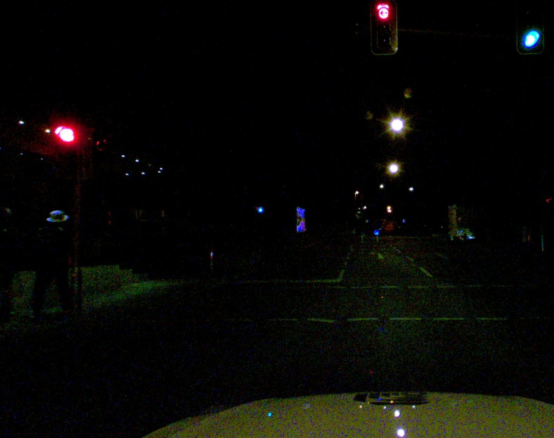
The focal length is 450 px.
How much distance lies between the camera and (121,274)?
42.3ft

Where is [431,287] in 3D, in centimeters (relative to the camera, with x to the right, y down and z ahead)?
(382, 168, 1056)

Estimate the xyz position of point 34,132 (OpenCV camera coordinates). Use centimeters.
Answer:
(-403, -147, 905)

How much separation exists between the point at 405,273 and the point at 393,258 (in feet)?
20.2

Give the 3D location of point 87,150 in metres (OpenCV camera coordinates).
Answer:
(-3.08, -1.15, 8.69)

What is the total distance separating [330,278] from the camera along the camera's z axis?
13242 mm

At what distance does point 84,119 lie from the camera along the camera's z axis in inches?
411

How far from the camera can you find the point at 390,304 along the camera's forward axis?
8.45 metres

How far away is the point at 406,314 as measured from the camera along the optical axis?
7.49 m

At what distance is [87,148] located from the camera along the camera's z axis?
342 inches

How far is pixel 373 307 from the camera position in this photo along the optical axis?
8.13m

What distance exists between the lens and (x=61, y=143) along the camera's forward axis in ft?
32.7

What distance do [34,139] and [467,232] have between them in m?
26.3

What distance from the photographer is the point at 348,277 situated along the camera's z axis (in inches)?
515
